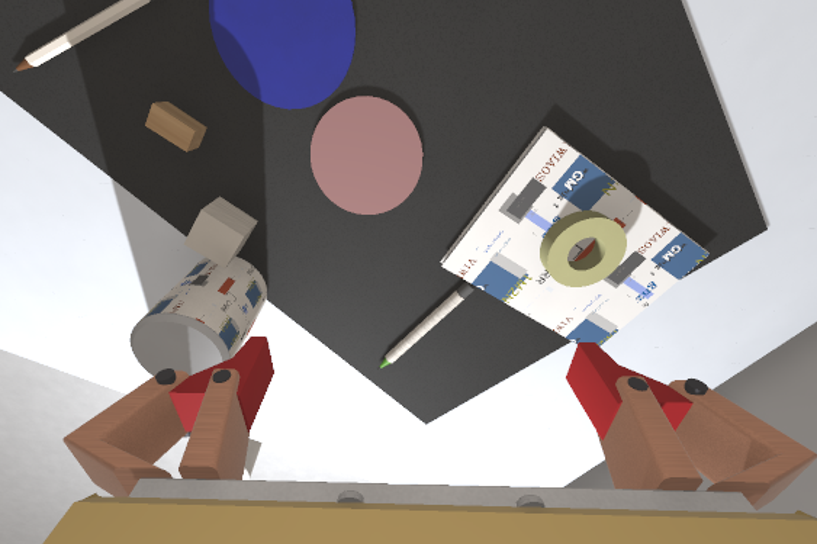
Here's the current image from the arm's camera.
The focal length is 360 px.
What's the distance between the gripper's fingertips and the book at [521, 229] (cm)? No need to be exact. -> Roughly 25 cm
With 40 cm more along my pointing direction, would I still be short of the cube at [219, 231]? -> No
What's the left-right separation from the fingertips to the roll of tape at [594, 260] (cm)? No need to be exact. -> 17 cm right
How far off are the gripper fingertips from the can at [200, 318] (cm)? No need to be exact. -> Roughly 21 cm
